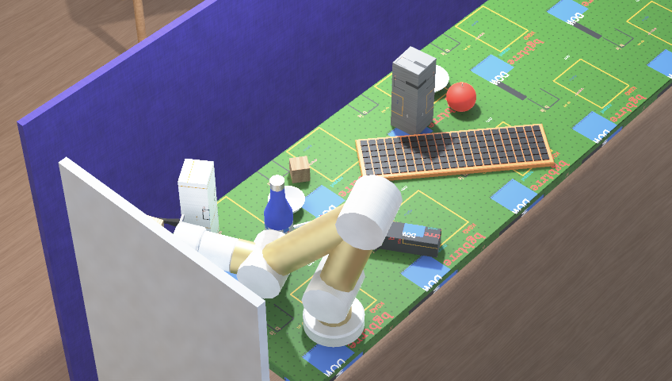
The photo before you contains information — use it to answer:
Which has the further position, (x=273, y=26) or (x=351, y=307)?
(x=273, y=26)

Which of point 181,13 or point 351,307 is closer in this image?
point 351,307

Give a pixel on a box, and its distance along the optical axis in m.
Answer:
(413, 91), 3.434 m

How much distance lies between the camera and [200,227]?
3136 millimetres

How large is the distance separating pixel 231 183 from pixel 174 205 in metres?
0.207

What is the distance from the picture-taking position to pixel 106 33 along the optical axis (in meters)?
4.966

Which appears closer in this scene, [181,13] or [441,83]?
[441,83]

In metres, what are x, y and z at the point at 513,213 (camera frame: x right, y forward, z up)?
(0.387, 3.355, -0.051)

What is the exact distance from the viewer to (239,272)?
3097 millimetres

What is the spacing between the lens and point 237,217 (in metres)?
3.351

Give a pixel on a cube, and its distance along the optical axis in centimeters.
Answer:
(299, 169), 339.7 centimeters

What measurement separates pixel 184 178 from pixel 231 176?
838 mm

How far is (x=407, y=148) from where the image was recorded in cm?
347.5

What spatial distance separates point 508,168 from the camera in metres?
3.444

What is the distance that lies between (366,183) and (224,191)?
118.8 cm

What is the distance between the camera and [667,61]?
3.709m

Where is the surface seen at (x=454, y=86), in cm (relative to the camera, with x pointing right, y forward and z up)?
(27.5, 355.9, 24.1)

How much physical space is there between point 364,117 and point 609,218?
3.630 ft

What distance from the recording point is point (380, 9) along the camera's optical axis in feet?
13.553
